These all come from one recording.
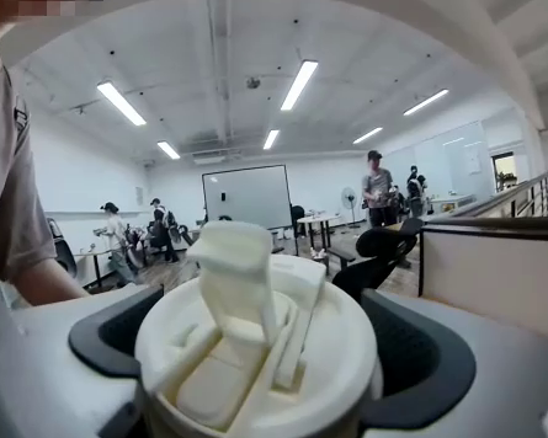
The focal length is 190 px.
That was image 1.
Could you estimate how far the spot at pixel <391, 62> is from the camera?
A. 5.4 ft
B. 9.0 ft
B
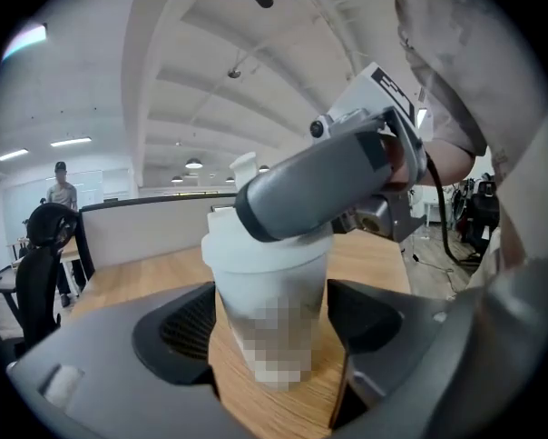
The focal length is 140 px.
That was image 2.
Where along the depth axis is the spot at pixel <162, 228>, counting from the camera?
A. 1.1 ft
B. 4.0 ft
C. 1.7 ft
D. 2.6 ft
C
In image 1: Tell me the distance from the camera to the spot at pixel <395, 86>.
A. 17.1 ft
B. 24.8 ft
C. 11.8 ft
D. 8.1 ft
C
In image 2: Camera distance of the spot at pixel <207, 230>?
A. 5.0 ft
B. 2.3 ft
B
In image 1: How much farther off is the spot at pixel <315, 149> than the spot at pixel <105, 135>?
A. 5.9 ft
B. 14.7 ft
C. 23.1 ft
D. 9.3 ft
D
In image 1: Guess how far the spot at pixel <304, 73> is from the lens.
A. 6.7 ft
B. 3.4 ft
A
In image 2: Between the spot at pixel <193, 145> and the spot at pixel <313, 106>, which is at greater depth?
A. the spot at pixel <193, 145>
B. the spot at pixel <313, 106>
A
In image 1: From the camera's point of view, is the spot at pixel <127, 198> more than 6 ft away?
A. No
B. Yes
B
